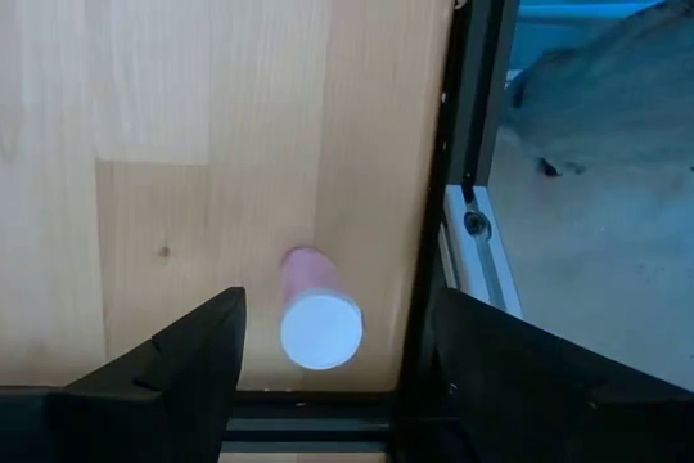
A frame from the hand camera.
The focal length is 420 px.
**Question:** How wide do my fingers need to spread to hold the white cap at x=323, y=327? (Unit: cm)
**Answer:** 2.6 centimeters

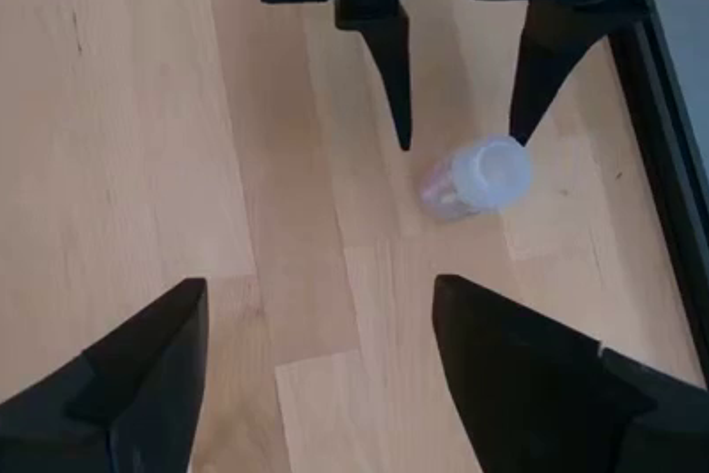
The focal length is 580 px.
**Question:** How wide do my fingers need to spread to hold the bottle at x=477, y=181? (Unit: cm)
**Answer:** 3.2 centimeters

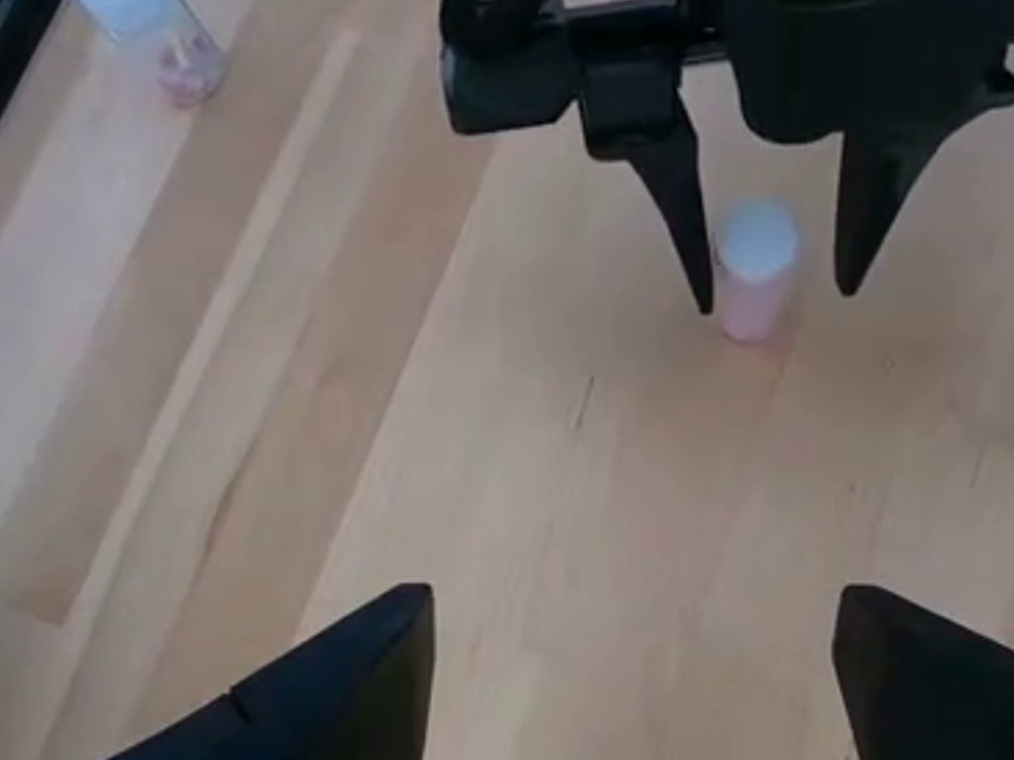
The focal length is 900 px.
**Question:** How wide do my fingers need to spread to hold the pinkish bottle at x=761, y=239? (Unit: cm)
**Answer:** 2.4 centimeters

